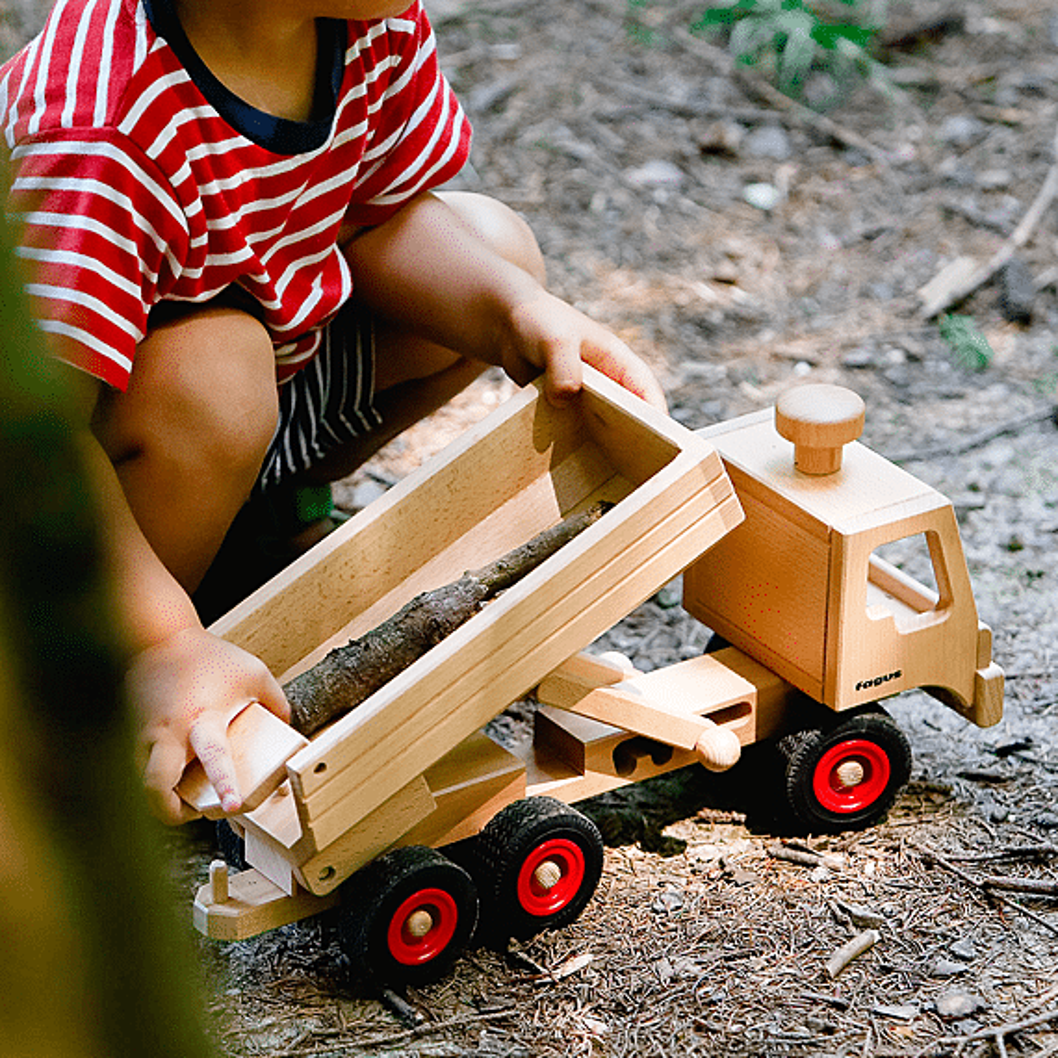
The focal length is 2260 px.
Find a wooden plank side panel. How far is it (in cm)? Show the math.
Position in the image: (511, 648)
Opposite edges: (307, 804), (726, 485)
Span in pixels = √((726 - 307)² + (804 - 485)²) = 527 px
True span ≈ 25.6 cm
Depth = focal length × true span / span in pixels = 2260 × 25.6 / 527 = 109.8 cm
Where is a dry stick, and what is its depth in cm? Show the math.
Position in the image: (418, 630)
Opposite edges: (292, 715), (607, 503)
Span in pixels = √((607 - 292)² + (715 - 503)²) = 380 px
True span ≈ 19.4 cm
Depth = focal length × true span / span in pixels = 2260 × 19.4 / 380 = 115.4 cm
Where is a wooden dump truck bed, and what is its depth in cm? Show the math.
Position in the image: (500, 637)
Opposite edges: (251, 823), (659, 414)
Span in pixels = √((659 - 251)² + (823 - 414)²) = 578 px
True span ≈ 29.4 cm
Depth = focal length × true span / span in pixels = 2260 × 29.4 / 578 = 115.0 cm
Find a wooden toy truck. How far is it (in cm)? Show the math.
Position in the image: (594, 717)
Opposite edges: (199, 895), (945, 500)
Span in pixels = √((945 - 199)² + (895 - 500)²) = 844 px
True span ≈ 44.2 cm
Depth = focal length × true span / span in pixels = 2260 × 44.2 / 844 = 118.4 cm
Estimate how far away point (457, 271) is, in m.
1.293
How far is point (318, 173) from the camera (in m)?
1.216
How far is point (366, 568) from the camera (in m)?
1.220
